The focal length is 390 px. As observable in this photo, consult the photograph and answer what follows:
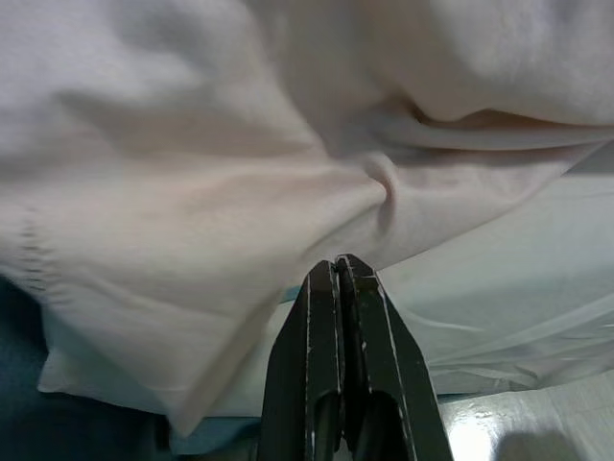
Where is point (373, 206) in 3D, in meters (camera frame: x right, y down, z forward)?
(0.021, -0.007, 0.127)

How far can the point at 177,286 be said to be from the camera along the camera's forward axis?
0.09m

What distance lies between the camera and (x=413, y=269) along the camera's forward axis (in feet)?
0.53

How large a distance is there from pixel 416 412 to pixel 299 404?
1.9cm

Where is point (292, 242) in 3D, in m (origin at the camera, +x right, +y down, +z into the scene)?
(-0.005, 0.004, 0.109)

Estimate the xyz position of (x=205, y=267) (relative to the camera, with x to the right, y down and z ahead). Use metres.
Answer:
(-0.025, 0.010, 0.094)

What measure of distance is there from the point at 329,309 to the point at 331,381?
0.02m

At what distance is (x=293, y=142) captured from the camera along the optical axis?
0.11 m

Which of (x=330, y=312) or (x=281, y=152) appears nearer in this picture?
(x=330, y=312)

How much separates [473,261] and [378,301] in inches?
4.43

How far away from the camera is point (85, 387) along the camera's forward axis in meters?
0.12

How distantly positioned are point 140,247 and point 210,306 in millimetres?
24

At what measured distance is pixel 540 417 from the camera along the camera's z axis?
1.958 feet

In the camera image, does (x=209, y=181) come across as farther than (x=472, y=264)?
No

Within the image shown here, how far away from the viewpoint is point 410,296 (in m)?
0.16

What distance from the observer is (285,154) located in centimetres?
11.5

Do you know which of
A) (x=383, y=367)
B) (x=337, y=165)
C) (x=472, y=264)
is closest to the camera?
(x=383, y=367)

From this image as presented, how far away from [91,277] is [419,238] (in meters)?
0.11

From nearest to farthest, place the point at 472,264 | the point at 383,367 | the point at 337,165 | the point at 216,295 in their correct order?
1. the point at 383,367
2. the point at 216,295
3. the point at 337,165
4. the point at 472,264

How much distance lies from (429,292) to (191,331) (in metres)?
0.11

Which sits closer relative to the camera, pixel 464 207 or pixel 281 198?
pixel 281 198

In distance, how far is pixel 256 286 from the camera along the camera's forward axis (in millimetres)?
106

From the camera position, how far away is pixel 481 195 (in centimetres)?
14.3
